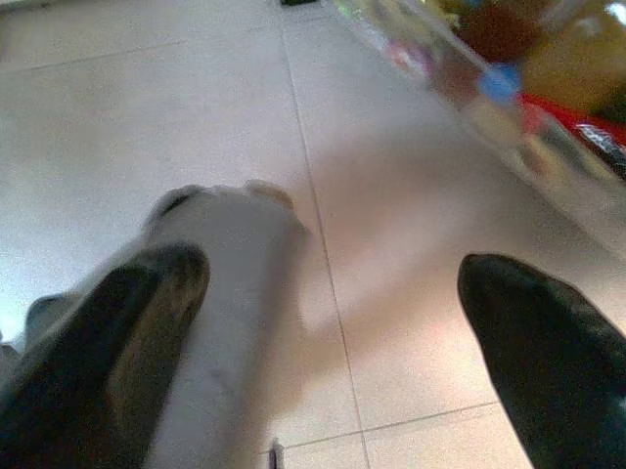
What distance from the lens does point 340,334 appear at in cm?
52.9

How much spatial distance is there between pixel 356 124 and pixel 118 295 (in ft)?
1.690

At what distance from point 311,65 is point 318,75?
0.058ft

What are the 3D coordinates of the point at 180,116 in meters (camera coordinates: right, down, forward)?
(-0.190, -0.161, 0.563)

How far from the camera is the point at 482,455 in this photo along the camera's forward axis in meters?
0.506

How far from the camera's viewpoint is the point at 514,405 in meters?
0.080

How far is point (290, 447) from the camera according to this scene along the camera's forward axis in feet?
1.700

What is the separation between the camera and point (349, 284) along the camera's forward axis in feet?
1.755

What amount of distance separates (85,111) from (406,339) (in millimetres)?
556

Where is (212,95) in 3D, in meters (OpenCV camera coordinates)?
(-0.144, -0.192, 0.563)

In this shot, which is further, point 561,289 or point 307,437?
point 307,437

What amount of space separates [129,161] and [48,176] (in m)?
0.121

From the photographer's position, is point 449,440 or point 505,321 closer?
point 505,321

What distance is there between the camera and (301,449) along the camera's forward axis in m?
0.517

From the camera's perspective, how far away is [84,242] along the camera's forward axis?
21.96 inches

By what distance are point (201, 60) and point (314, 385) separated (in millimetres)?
482

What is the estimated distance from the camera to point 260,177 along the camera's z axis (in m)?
0.550

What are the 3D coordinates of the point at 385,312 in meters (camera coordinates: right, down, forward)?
(0.096, 0.110, 0.529)

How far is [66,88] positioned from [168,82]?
15.4 centimetres

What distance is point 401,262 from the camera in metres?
0.533

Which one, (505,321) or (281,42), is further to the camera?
(281,42)
